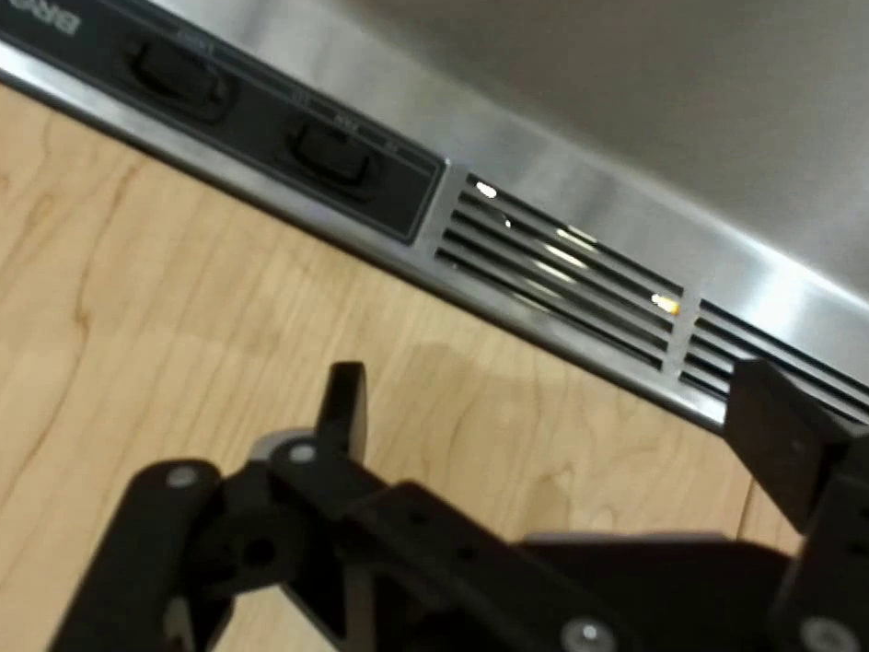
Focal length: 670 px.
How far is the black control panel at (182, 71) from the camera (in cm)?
19.7
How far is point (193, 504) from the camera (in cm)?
10.0
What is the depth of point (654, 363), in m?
0.22
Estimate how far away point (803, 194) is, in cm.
21.7
